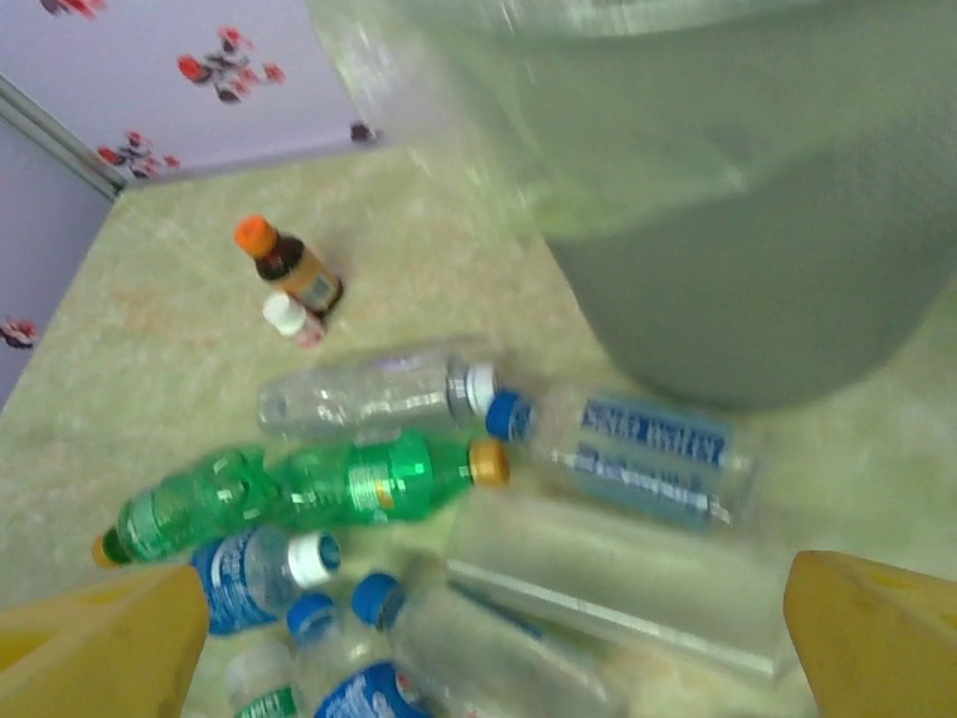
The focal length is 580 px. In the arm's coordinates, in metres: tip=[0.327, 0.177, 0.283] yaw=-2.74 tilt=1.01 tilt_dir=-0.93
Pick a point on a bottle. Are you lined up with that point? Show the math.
Bottle: at (254, 572)
Where the gripper would land if it went straight down: (672, 665)
Error right in the picture ≈ -0.233 m
Error up in the picture ≈ 0.055 m
Picture right, in the arm's axes = (cos(yaw), sin(yaw)) = (cos(-2.74), sin(-2.74)) = (-0.920, -0.391)
Picture up, in the arm's axes = (-sin(yaw), cos(yaw)) = (0.391, -0.920)
Move = error right × picture right + error up × picture up = -0.233 × (-0.920, -0.391) + 0.055 × (0.391, -0.920) = (0.236, 0.041) m
Goal = tip + move = (0.327, 0.177) + (0.236, 0.041) = (0.563, 0.218) m
Distance to move = √(0.236² + 0.041²) = 0.240 m
Lined up (within 0.02 m)? 0.240 ≥ 0.02, so no
